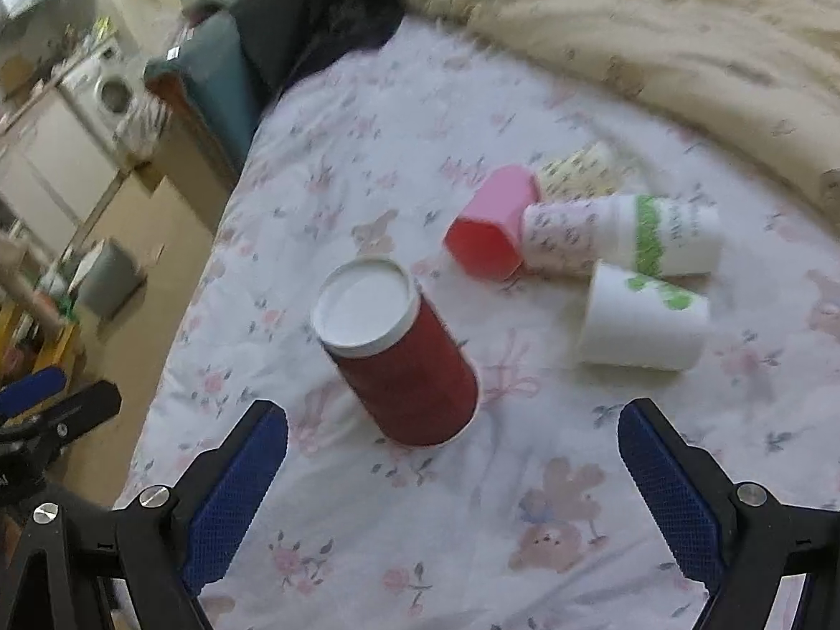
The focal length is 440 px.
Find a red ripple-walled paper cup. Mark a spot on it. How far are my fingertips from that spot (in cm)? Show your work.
Where the fingertips would meet: at (455, 404), depth ~ 12.9 cm
Red ripple-walled paper cup: at (371, 318), depth ~ 22.2 cm
Forward = object depth - fingertip depth = 22.2 - 12.9 = 9.3 cm
Right of the fingertips ~ -4.1 cm
Down from the fingertips ~ -1.8 cm
Distance = sqrt(forward**2 + right**2 + down**2) = sqrt(9.3**2 + (-4.1)**2 + (-1.8)**2) = 10.3 cm
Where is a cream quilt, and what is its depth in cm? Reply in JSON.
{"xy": [650, 17], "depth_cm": 45.5}
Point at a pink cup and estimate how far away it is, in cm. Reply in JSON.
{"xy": [483, 237], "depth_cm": 34.6}
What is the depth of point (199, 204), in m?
0.99
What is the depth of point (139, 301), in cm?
131.6
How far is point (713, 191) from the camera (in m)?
0.35
